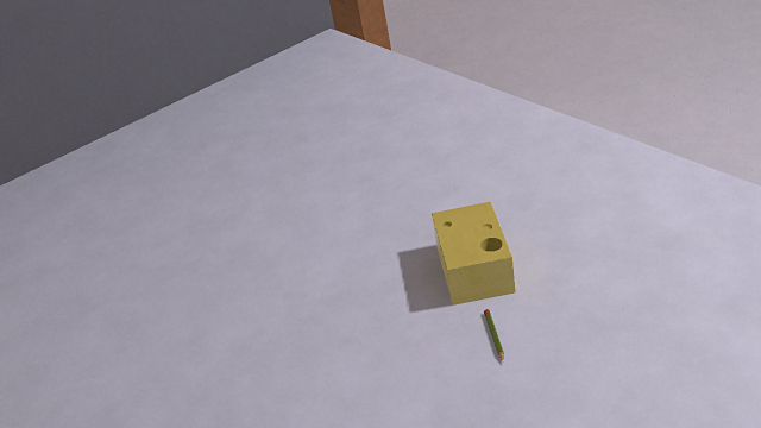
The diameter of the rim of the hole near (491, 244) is 3 centimeters.
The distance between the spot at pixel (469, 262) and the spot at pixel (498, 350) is 12 centimeters.
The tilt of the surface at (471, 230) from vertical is 90°.
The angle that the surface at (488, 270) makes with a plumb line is 0°.
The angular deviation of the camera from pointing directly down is 54°.
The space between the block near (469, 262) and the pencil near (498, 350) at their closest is 3 centimeters.
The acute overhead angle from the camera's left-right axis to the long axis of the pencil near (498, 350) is 83°.
